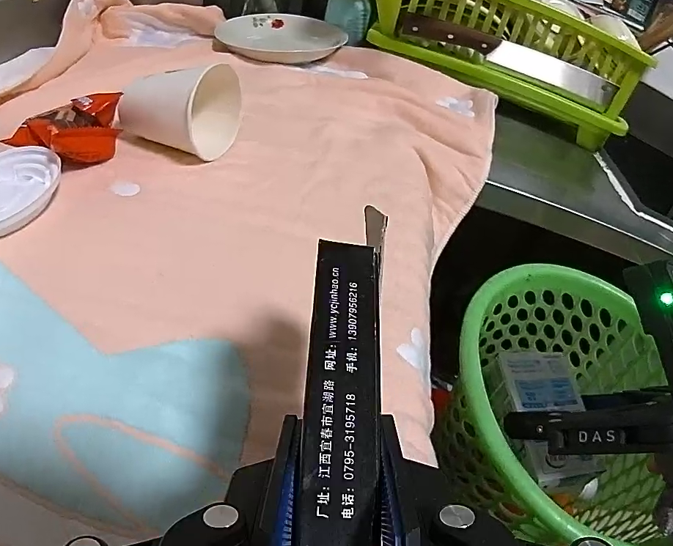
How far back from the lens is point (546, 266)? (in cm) 38.0 centimetres.
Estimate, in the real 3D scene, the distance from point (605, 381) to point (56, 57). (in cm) 72.9 centimetres.
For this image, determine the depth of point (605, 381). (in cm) 40.6 centimetres.
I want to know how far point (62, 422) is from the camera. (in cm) 16.5 centimetres.
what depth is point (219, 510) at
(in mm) 75 millimetres.
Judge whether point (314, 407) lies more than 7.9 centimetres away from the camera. Yes.
